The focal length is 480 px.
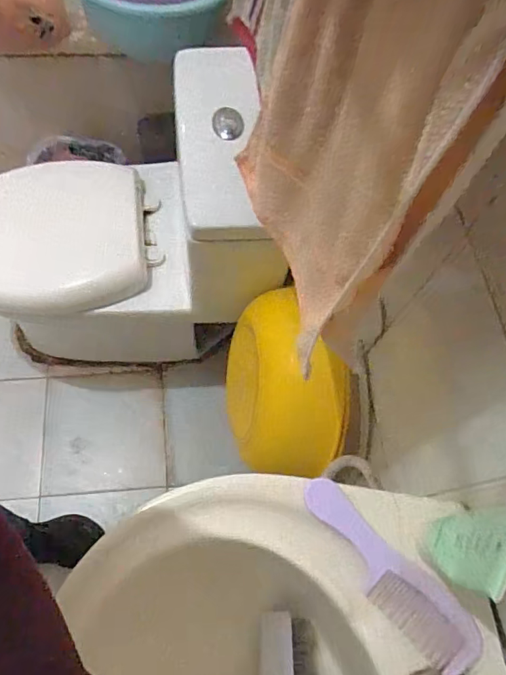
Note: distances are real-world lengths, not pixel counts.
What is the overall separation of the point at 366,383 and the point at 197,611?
36.8 centimetres

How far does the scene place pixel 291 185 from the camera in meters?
0.491

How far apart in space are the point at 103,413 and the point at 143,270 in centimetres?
46.7

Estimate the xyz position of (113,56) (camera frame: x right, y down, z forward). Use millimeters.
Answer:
(-324, -648, 1084)

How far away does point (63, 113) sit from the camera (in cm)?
122.1

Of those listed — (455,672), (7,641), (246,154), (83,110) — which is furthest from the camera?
(83,110)

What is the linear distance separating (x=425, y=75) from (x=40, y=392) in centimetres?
120.1

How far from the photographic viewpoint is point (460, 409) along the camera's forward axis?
2.176ft

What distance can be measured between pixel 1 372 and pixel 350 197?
3.721ft

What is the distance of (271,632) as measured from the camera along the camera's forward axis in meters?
0.498

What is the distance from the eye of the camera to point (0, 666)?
27.8 centimetres

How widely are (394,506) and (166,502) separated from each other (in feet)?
0.704

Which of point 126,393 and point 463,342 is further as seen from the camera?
point 126,393

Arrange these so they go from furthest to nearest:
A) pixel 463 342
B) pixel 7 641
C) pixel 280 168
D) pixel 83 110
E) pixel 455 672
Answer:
pixel 83 110 > pixel 463 342 > pixel 280 168 > pixel 455 672 > pixel 7 641

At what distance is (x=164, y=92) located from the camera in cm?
115.2

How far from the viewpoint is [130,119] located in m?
1.240

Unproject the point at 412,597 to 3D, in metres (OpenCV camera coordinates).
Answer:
(0.137, 0.226, 0.421)

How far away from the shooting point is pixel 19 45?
1.046 m

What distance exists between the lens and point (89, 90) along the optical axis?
117.0 cm

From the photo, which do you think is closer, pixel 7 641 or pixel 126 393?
pixel 7 641

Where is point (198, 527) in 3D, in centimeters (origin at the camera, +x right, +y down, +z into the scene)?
(-5.2, 17.9, 44.4)

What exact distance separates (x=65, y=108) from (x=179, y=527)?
1162 millimetres

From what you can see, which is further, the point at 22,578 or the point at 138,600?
the point at 138,600
